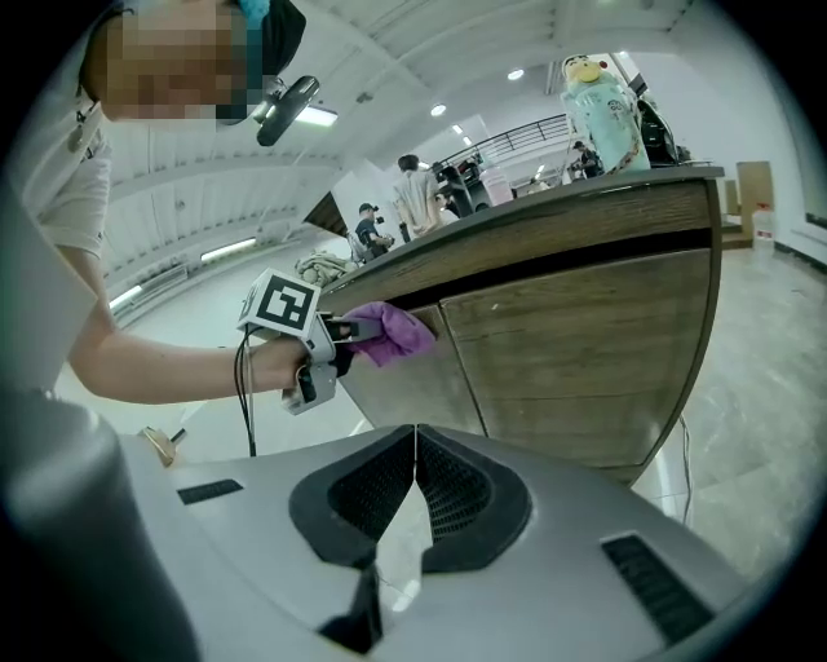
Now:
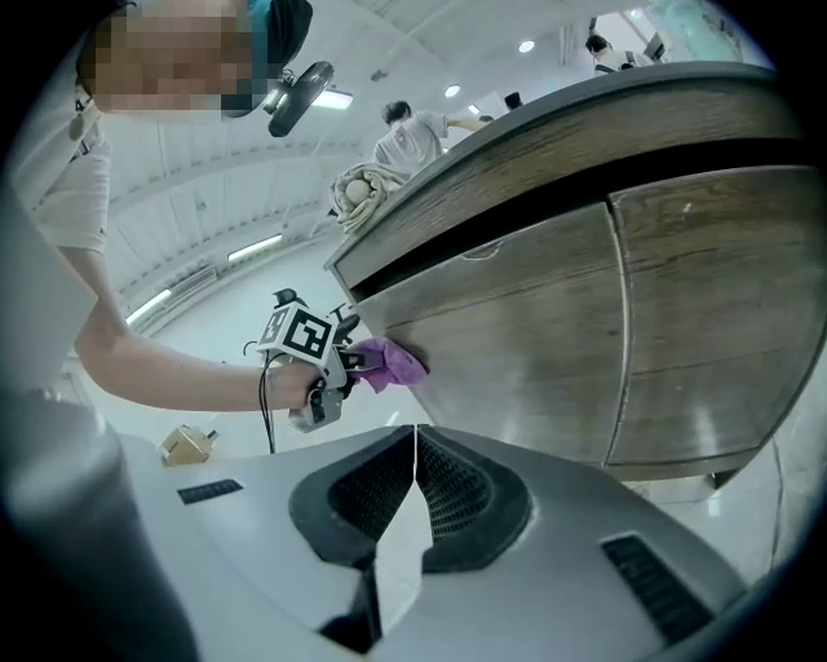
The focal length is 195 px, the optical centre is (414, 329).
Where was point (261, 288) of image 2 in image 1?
[231, 289]
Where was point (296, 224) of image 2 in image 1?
[271, 228]
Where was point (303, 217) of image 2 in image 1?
[278, 222]
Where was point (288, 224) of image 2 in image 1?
[263, 228]
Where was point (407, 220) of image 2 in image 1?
[338, 298]
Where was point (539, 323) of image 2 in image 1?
[412, 364]
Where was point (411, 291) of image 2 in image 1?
hidden
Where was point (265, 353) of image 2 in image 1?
moved
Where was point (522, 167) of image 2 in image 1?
[391, 284]
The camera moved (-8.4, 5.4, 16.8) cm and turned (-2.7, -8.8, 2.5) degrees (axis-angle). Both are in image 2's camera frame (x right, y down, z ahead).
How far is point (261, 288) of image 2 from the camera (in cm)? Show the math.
In image 1: (231, 289)
Lens distortion: too large to triangulate
Estimated depth ≈ 367.2 cm
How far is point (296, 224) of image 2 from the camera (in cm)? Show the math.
In image 1: (271, 228)
Lens distortion: too large to triangulate
Estimated depth ≈ 355.9 cm
